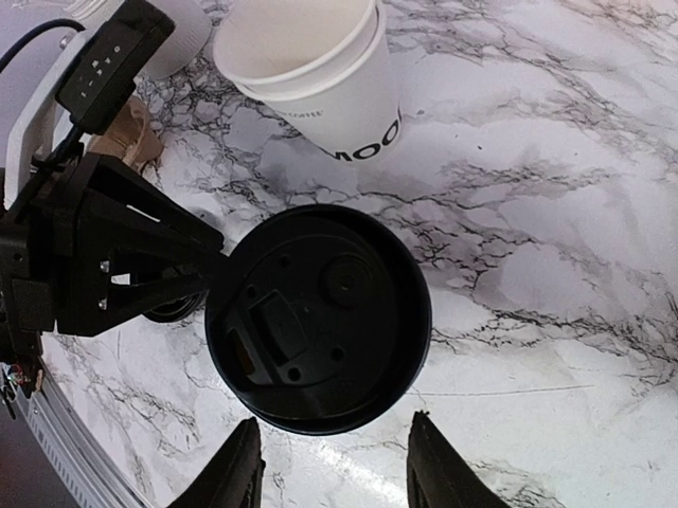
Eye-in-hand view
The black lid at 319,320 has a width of 79 mm.
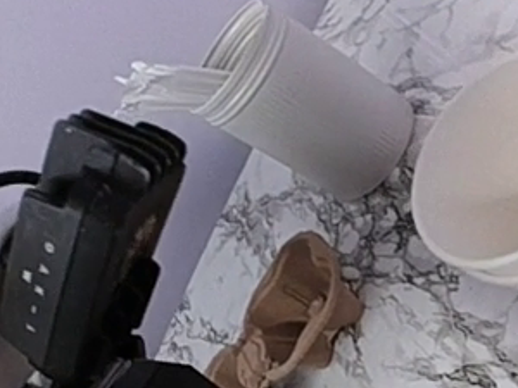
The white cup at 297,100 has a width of 97 mm.
